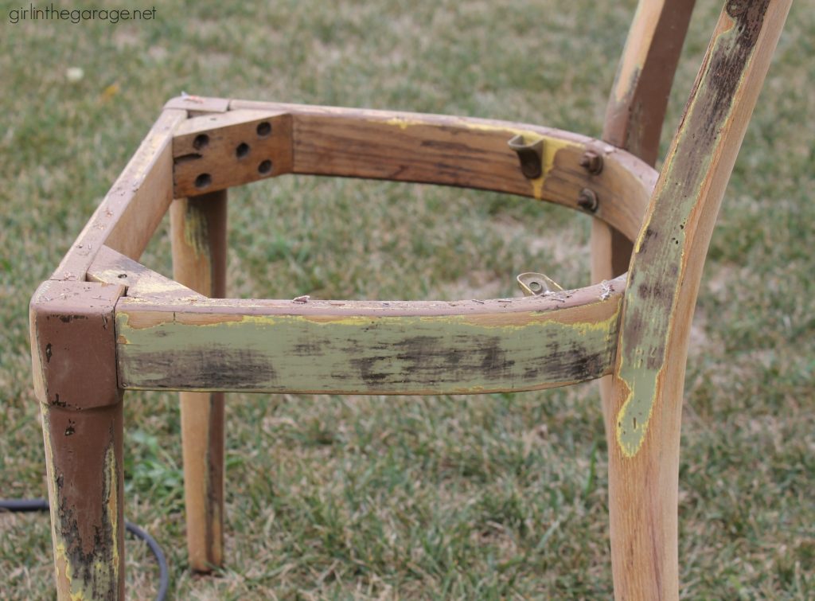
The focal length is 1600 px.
If I'm looking through this camera, how far away is the chair leg @ (203, 406) in meters? Digits only.
1.58
What is the true 3D distance from the point at (733, 87) to the chair leg @ (203, 406) in meters? Digits only.
0.65
What's the range from the camera to the point at (559, 161) in meters? Digits only.
1.46
Is the distance from the camera to the point at (733, 87) smaller than the distance from the camera to the point at (212, 128)? Reply YES or NO.
YES
Estimate the distance from the camera to the point at (539, 320). I need it in meters. Digits only.
1.19
